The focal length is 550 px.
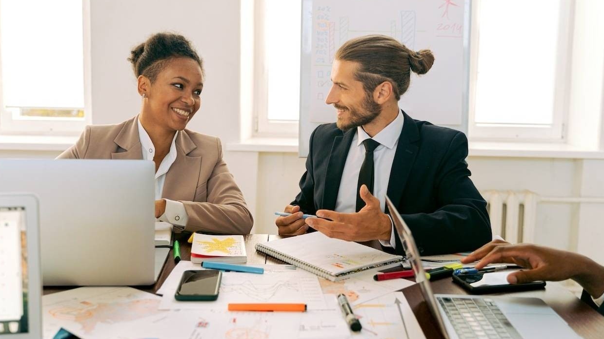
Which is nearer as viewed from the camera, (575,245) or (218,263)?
(218,263)

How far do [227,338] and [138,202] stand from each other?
13.9 inches

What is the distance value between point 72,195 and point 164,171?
2.76ft

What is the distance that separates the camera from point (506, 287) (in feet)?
3.79

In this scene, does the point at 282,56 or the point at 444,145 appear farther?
the point at 282,56

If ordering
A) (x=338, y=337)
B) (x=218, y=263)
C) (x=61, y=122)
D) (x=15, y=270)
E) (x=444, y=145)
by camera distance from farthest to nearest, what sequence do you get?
1. (x=61, y=122)
2. (x=444, y=145)
3. (x=218, y=263)
4. (x=338, y=337)
5. (x=15, y=270)

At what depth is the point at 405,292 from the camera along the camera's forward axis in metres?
1.12

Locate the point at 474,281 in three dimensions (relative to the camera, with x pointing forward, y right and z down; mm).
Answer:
(1190, 374, 243)

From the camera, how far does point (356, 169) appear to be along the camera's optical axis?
1.97 m

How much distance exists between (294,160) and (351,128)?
117cm

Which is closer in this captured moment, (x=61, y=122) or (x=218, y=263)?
(x=218, y=263)

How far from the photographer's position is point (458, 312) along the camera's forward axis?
1.01m

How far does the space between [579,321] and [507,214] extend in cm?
212

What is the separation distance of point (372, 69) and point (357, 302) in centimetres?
111

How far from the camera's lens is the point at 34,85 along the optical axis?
337 cm

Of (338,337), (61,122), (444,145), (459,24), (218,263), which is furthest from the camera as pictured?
(61,122)

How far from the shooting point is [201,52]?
3.02 meters

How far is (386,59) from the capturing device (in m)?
1.98

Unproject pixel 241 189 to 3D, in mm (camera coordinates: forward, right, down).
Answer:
(3069, -336, 113)

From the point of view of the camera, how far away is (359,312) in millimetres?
1009

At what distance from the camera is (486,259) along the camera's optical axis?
3.92 ft

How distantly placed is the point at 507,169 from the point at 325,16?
1331 mm

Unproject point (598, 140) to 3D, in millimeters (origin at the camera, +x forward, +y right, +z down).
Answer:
(2992, 1612, -160)
